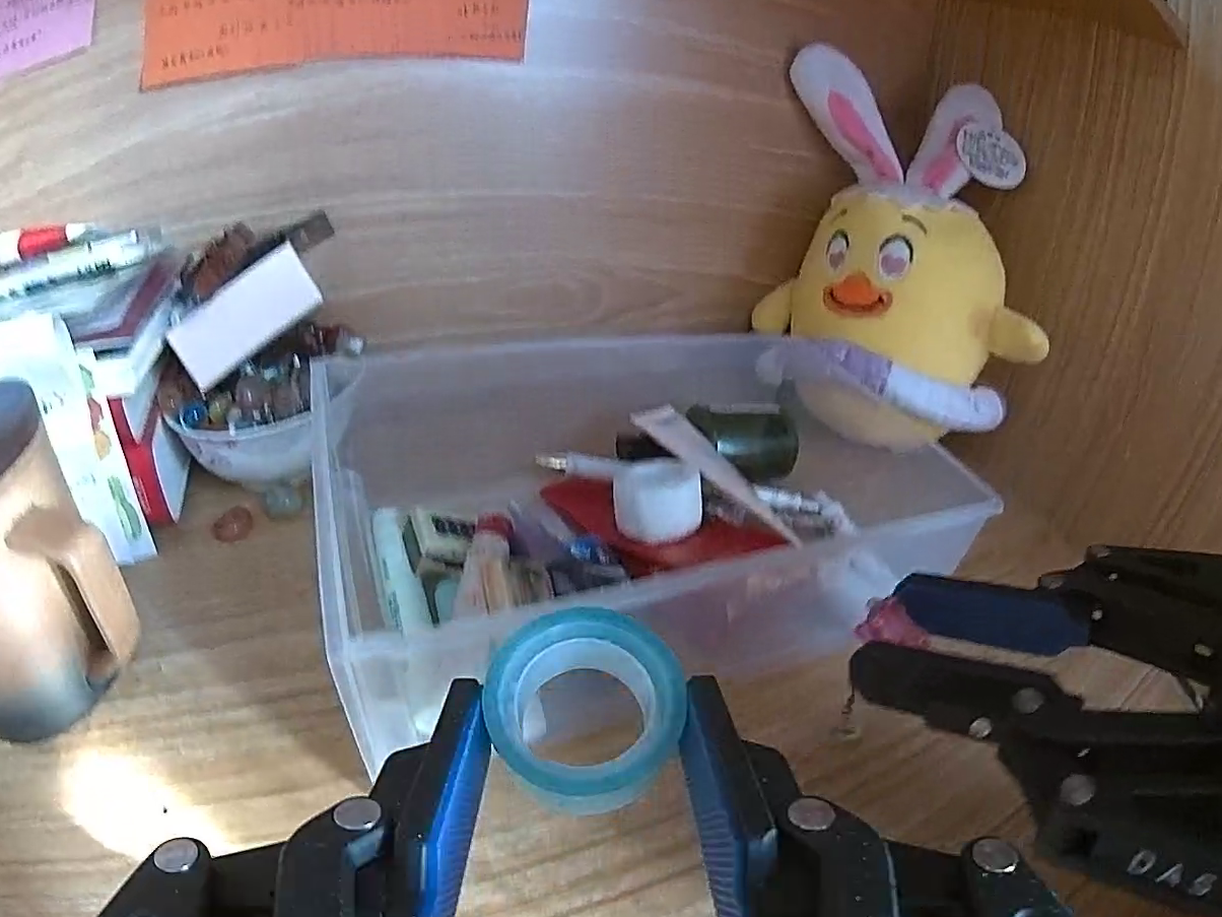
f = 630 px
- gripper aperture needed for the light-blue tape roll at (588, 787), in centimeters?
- It measures about 3.8 cm.
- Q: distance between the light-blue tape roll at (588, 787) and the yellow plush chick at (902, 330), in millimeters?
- 324 mm
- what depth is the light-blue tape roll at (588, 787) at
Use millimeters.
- 103 mm.
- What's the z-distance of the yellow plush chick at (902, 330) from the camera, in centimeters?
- Its depth is about 31.4 cm.
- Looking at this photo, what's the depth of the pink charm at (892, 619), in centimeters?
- Maybe 16.3 cm.
